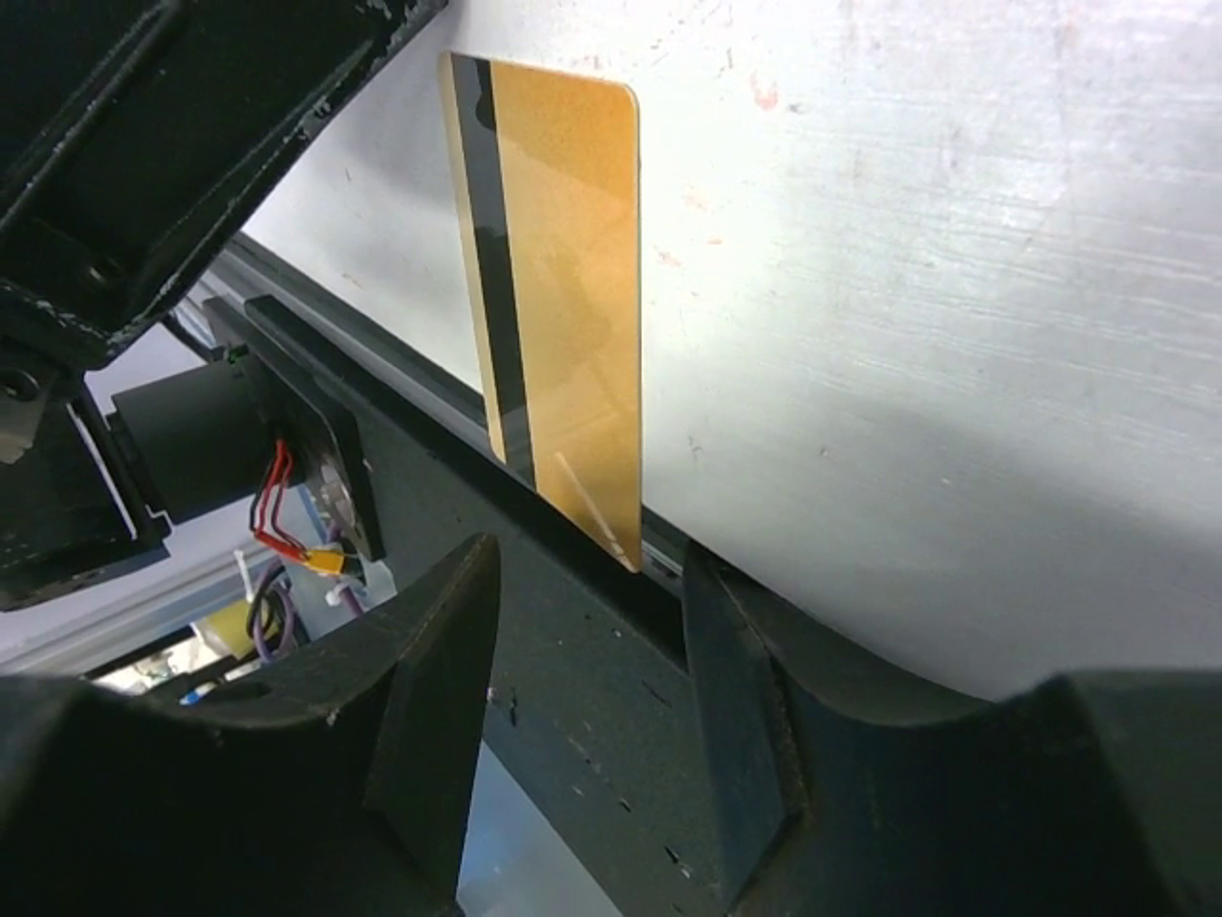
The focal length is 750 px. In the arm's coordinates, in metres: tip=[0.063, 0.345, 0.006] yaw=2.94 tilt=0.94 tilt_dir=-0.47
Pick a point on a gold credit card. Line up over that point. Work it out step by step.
Gold credit card: at (545, 167)
Spot straight below the gripper: (610, 541)
Offset right in the image ≈ -0.016 m
Offset up in the image ≈ 0.069 m
Image right, in the arm's axes = (cos(yaw), sin(yaw)) = (cos(2.94), sin(2.94)) = (-0.980, 0.200)
Image up, in the arm's axes = (-sin(yaw), cos(yaw)) = (-0.200, -0.980)
Move = offset right × image right + offset up × image up = -0.016 × (-0.980, 0.200) + 0.069 × (-0.200, -0.980) = (0.002, -0.071) m
New position = tip + move = (0.063, 0.345) + (0.002, -0.071) = (0.065, 0.274) m
Length of the move = √(0.002² + (-0.071)²) = 0.071 m
Lined up before moving (within 0.02 m)? 0.071 ≥ 0.02, so no
